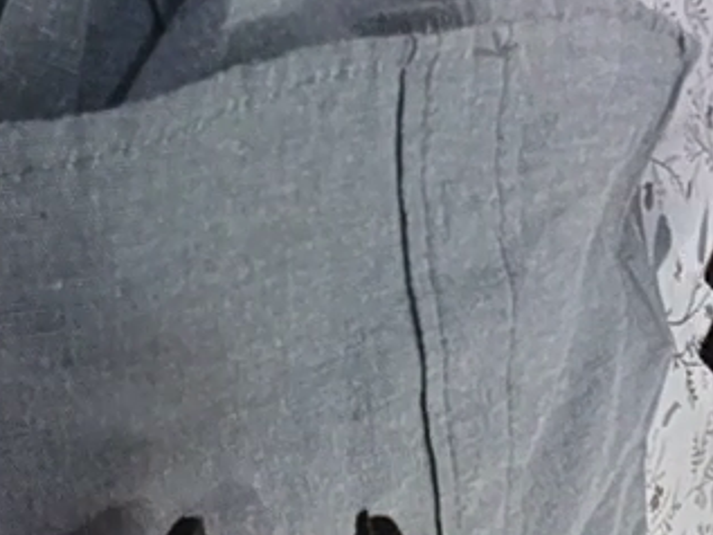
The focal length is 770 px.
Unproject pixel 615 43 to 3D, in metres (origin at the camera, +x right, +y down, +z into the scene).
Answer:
(0.065, -0.053, 0.177)

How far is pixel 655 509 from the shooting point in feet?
1.054

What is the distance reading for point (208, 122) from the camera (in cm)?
10.3

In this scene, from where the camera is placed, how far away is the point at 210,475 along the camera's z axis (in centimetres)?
11.0

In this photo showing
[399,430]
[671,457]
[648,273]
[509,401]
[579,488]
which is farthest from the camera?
[671,457]

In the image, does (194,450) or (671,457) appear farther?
(671,457)

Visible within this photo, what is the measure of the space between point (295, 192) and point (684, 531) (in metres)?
0.342

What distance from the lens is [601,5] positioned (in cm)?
17.0

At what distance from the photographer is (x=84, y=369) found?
95 millimetres

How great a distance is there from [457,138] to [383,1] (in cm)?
3.0

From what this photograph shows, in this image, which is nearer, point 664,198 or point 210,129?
point 210,129

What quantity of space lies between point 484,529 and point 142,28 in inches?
4.79

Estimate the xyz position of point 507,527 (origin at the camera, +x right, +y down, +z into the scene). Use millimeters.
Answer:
(35, 60, 167)

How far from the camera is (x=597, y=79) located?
0.174 m

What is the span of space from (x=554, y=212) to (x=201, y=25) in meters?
0.094

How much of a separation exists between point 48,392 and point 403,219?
6.7 centimetres

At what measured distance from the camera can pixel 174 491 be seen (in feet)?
0.349

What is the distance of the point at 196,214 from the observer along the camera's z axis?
104 millimetres

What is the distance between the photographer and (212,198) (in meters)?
0.105

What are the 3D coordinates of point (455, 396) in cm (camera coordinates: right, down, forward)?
(1.9, 2.5, 14.7)

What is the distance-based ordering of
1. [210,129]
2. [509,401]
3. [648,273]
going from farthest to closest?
1. [648,273]
2. [509,401]
3. [210,129]

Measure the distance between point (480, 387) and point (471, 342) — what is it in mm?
11

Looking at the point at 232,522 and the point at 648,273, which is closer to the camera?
the point at 232,522
